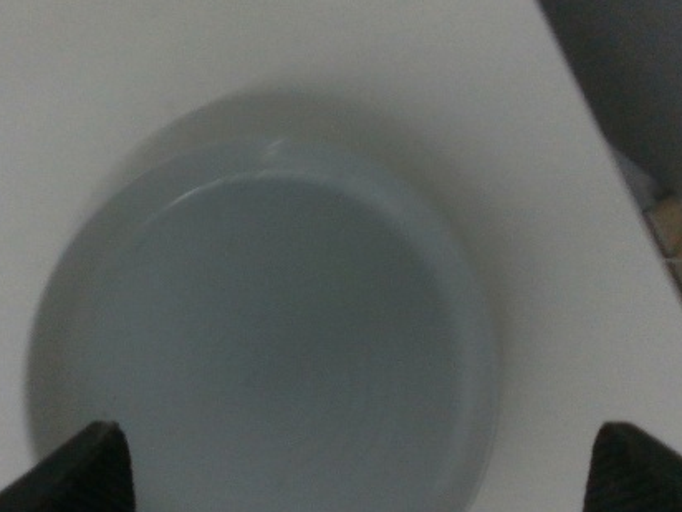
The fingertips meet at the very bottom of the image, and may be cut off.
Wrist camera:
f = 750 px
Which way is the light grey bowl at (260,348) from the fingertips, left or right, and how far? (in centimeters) left: 2.9 cm
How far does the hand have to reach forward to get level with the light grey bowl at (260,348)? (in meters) 0.170 m
